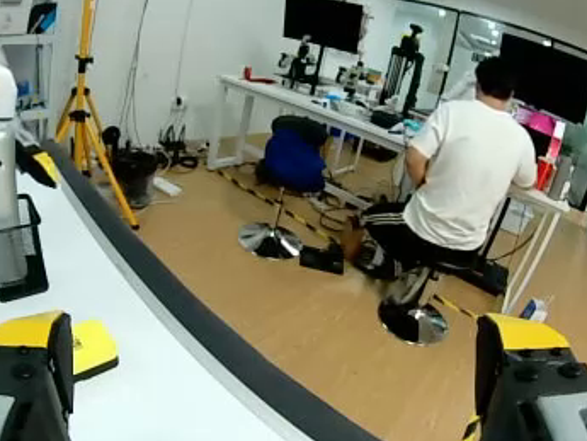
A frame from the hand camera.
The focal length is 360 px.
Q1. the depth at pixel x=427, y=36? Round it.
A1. Approximately 499 centimetres

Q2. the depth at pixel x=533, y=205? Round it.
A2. Approximately 137 centimetres

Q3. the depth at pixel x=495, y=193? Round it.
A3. Approximately 126 centimetres

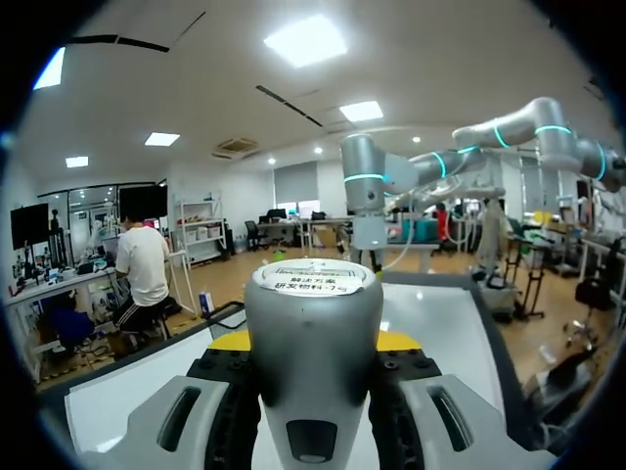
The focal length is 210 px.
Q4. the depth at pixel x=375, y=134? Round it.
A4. Approximately 370 centimetres

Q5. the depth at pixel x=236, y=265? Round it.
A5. Approximately 405 centimetres

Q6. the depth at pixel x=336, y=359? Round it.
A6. Approximately 6 centimetres

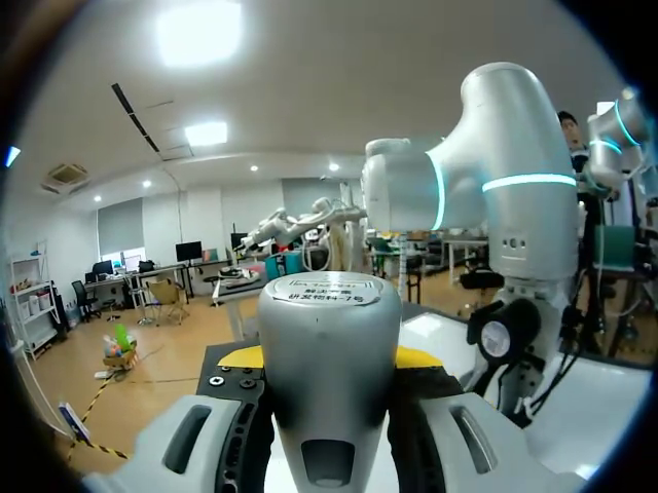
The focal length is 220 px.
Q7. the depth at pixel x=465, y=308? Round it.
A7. Approximately 225 centimetres

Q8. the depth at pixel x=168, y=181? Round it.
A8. Approximately 329 centimetres

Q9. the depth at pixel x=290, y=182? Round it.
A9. Approximately 495 centimetres

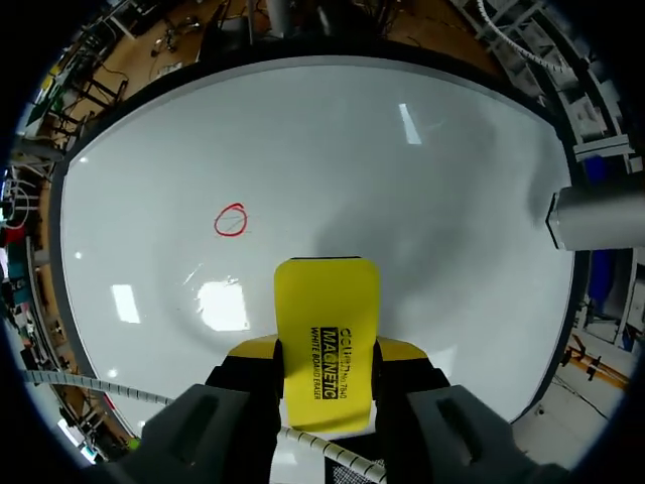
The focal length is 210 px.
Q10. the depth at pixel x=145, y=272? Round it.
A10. Approximately 15 centimetres

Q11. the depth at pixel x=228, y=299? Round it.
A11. Approximately 15 centimetres

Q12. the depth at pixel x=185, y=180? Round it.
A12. Approximately 14 centimetres

